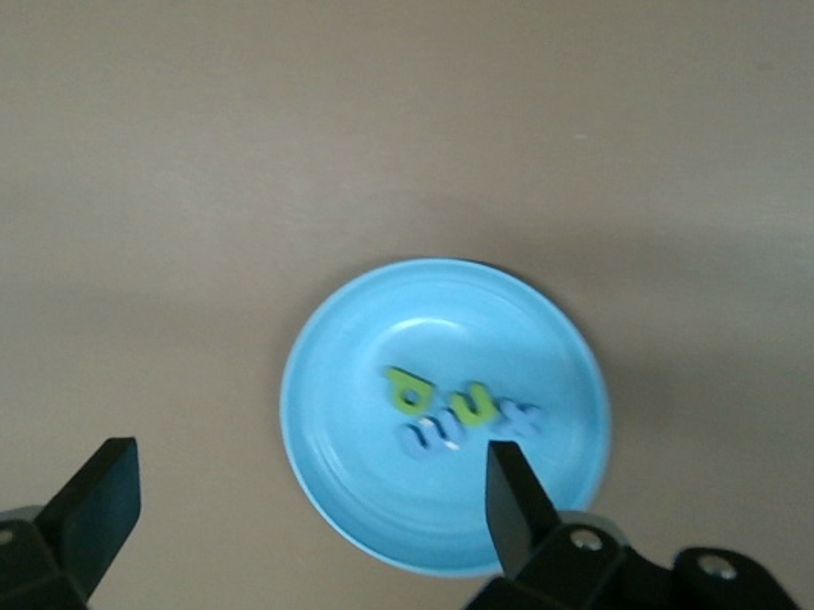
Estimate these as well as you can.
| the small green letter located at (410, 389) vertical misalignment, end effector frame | Down 5 centimeters |
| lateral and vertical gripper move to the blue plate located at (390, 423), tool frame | Right 4 centimeters and down 7 centimeters |
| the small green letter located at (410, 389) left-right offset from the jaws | Right 5 centimeters |
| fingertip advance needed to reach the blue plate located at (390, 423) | 22 centimeters |
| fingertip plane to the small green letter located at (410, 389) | 22 centimeters |
